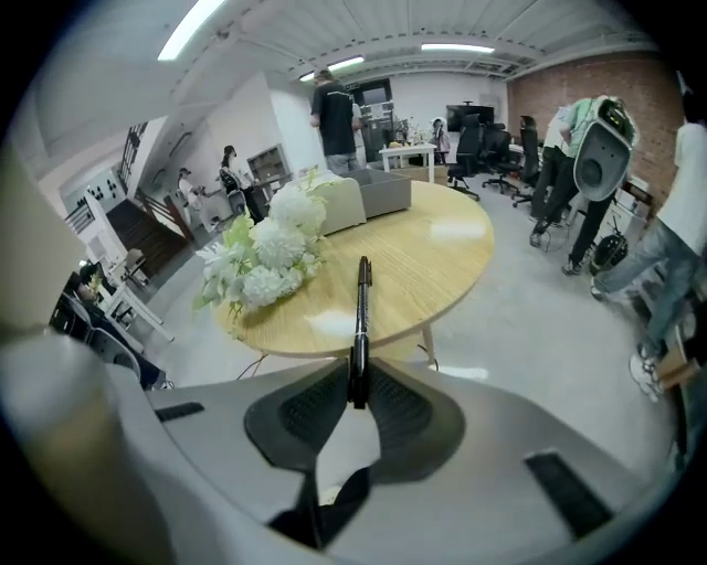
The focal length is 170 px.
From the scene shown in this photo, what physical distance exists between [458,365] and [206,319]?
210.2 cm

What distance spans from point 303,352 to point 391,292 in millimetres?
102

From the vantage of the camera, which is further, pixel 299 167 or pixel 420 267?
pixel 299 167

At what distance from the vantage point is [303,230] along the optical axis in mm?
186

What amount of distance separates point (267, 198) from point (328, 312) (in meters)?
4.191

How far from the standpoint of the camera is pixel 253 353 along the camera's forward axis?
0.950 meters

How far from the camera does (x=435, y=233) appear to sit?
230 millimetres

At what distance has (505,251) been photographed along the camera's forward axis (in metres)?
1.157

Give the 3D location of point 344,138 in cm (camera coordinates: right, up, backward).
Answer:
(-13.0, 127.6, -124.7)

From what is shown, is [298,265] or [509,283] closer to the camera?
[298,265]

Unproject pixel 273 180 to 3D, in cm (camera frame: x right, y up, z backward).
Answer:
(-158.6, 182.9, -263.8)

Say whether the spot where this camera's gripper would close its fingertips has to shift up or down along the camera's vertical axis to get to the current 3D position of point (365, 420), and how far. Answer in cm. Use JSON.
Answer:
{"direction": "down", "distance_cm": 60.2}

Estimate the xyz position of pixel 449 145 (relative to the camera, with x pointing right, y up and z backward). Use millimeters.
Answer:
(1615, 2378, -2264)

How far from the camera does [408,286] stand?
0.169 metres

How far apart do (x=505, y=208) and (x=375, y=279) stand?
104.90 inches

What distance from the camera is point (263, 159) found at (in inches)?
103.92

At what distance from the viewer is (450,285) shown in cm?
15.7

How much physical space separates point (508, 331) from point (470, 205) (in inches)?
34.30

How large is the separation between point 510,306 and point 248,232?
1.273 m

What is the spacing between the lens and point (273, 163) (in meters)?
2.678

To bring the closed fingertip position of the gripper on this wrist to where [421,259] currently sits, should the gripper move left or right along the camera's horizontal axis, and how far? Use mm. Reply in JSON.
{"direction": "right", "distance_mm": 84}

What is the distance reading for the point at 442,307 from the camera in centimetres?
14.1

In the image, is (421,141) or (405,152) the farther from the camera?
(421,141)

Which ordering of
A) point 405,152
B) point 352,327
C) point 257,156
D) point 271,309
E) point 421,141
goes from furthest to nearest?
point 257,156
point 421,141
point 405,152
point 271,309
point 352,327

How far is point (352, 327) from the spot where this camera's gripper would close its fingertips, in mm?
41

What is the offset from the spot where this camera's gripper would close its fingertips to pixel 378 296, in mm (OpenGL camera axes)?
(27, 35, -61)

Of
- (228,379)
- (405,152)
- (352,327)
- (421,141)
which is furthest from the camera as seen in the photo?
(421,141)
